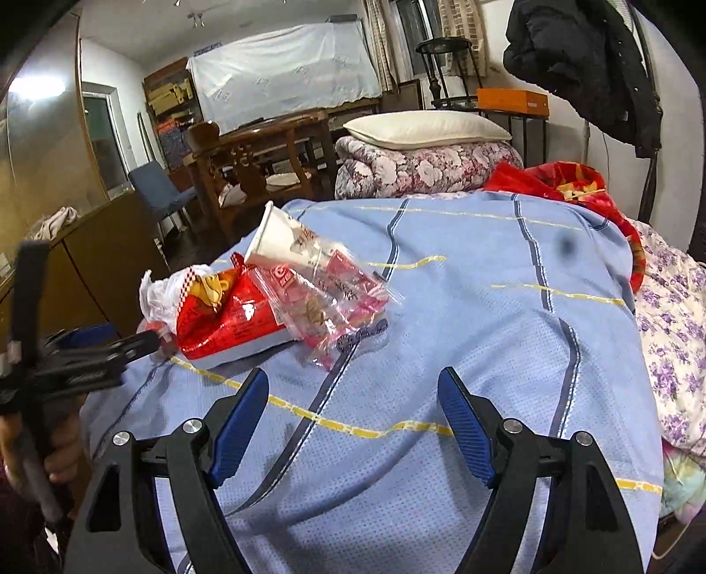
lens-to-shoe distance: no shoe in view
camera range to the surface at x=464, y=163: 905 mm
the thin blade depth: thin blade not visible
